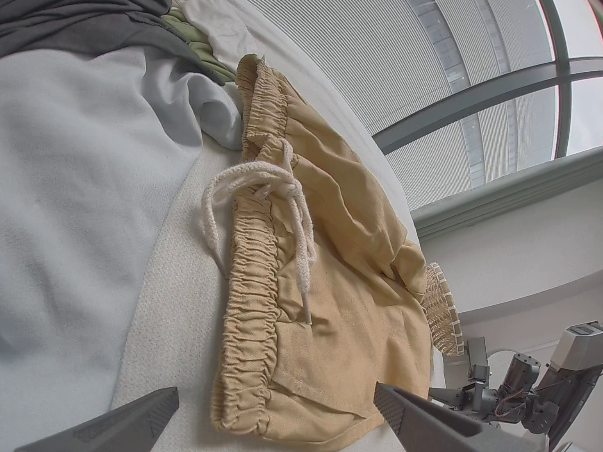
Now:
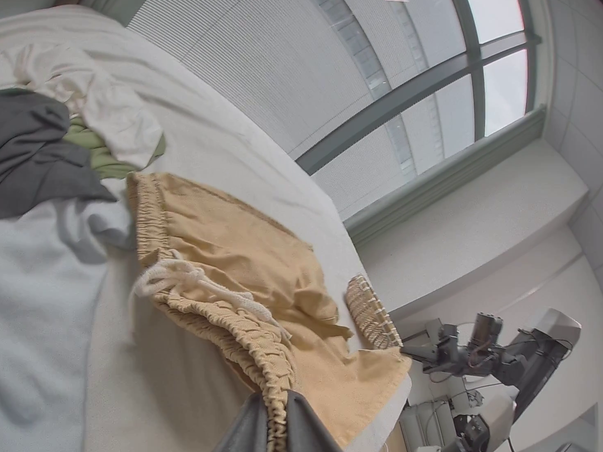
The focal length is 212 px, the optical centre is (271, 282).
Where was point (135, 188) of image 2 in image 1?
[243, 83]
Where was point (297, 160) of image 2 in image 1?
[371, 136]
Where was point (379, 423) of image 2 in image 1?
hidden
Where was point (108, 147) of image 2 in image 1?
[210, 44]
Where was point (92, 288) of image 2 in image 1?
[176, 167]
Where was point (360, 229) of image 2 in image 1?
[422, 225]
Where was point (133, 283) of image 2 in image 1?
[228, 185]
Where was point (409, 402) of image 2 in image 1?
hidden
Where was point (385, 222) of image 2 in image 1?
[452, 222]
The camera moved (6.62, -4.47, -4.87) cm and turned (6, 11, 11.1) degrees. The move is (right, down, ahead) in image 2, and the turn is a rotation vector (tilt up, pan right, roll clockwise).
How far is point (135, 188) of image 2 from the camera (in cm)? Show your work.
In image 1: (243, 83)
Lens distortion: too large to triangulate
Depth by eye ≈ 19.8 cm
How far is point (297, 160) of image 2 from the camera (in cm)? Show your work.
In image 1: (371, 136)
Lens distortion: too large to triangulate
Depth by eye ≈ 138.6 cm
